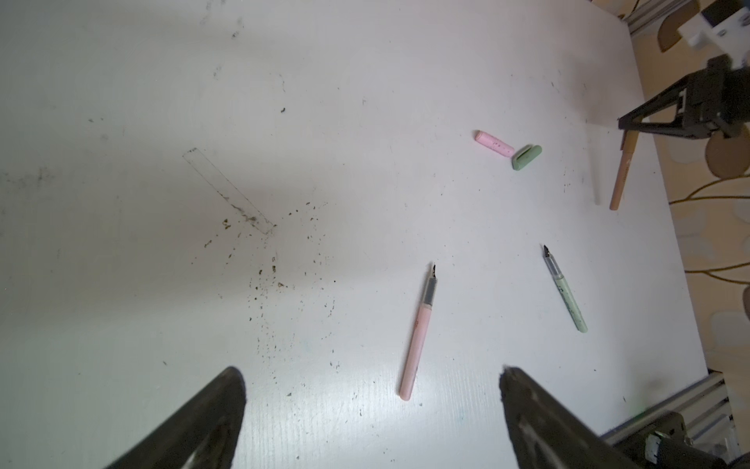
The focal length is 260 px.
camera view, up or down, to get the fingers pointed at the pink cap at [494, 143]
Up.
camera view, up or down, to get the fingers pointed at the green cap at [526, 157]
Up.
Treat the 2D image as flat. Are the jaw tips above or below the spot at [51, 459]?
Above.
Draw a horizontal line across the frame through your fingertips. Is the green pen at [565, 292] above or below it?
Above.
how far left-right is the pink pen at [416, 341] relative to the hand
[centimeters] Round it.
Right 4 centimeters.
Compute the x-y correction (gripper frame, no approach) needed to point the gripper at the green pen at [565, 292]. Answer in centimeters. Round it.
Right 26 centimeters and down 13 centimeters.
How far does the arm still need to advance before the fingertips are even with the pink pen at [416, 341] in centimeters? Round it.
12 centimeters.
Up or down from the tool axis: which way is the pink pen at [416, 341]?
Down.
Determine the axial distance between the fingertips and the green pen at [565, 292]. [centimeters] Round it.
22 centimeters.
